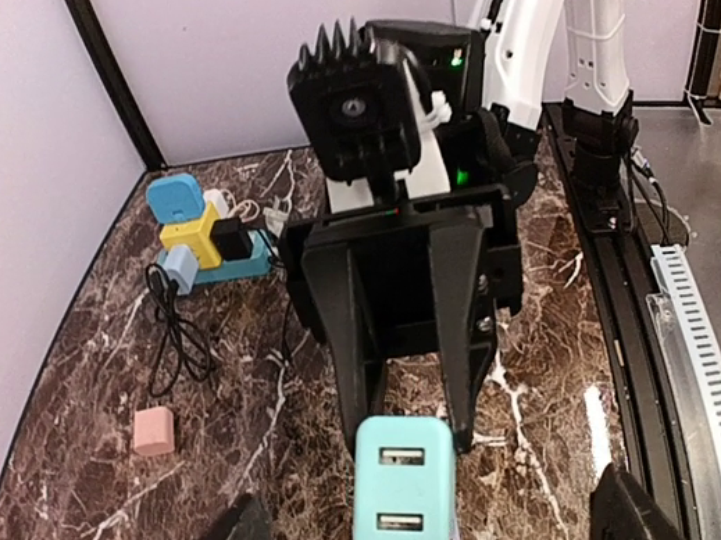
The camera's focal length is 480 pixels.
<question>Shifting the gripper to the camera's right: is that moving closer to the pink plug? Format: JSON</question>
<answer>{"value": "no"}</answer>
<question>To set a cup down right next to the pink plug, which side of the image should it go on, left or right? Format: JSON</question>
<answer>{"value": "left"}</answer>
<question>Of the statements the teal adapter is nearer or the pink plug is nearer, regarding closeness to the lens, which one holds? Format: JSON</question>
<answer>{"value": "the teal adapter is nearer"}</answer>
<question>Suppose both were swapped for identical balls at the same spots. Which ball would appear larger, the teal adapter or the pink plug? Format: JSON</question>
<answer>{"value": "the teal adapter"}</answer>
